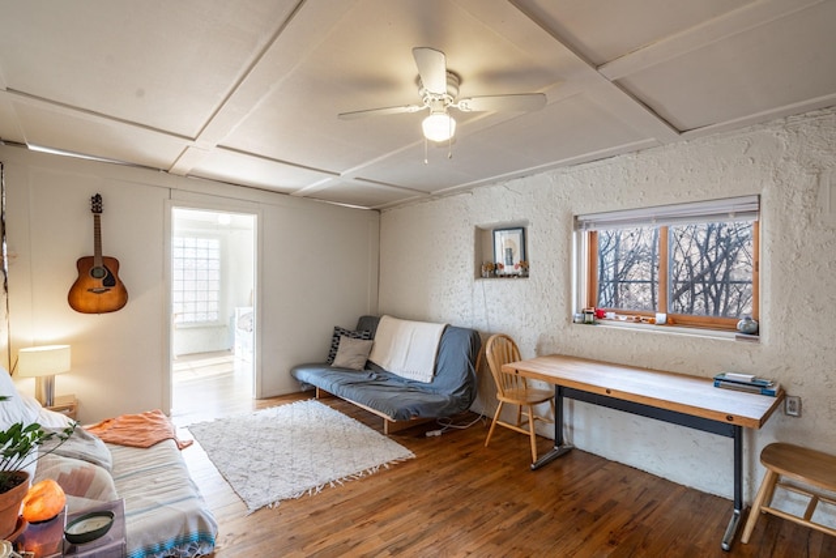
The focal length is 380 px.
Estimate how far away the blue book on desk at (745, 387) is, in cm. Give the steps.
Edge pixels: (713, 379), (778, 390)
Physical size ~ 37.2 cm
Size in the image = sqrt((778 - 713)**2 + (390 - 379)**2) = 66 px
Depth = focal length * physical size / size in the image = 380 * 37.2 / 66 = 214.2 cm
